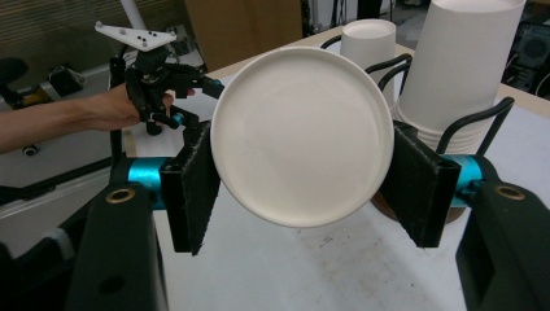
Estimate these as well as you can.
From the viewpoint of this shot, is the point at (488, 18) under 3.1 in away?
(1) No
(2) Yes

(1)

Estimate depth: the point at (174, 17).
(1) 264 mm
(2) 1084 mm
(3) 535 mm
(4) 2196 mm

(4)

